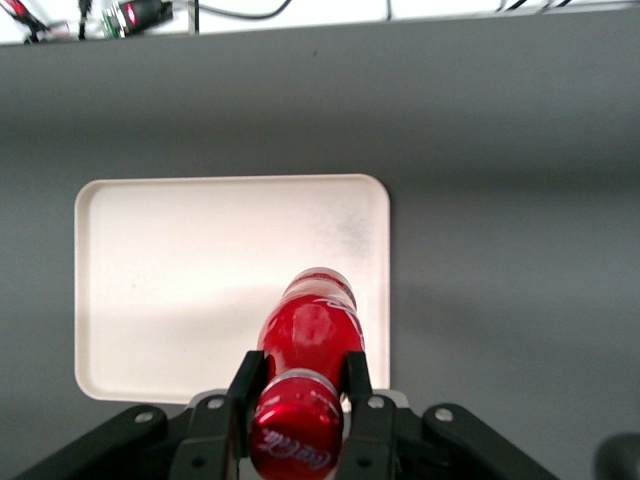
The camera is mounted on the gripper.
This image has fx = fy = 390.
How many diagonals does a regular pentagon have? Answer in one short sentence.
A regular pentagon has five diagonals.

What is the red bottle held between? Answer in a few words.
the black gripper jaws

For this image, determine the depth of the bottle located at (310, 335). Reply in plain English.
It's roughly 15 centimeters from the lens.

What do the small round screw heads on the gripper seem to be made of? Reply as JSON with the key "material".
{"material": "metal"}

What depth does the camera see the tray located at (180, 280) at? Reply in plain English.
The depth is 45 centimeters.

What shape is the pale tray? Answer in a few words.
rectangle with rounded corners

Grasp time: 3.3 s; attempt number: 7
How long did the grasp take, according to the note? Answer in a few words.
3.3 s

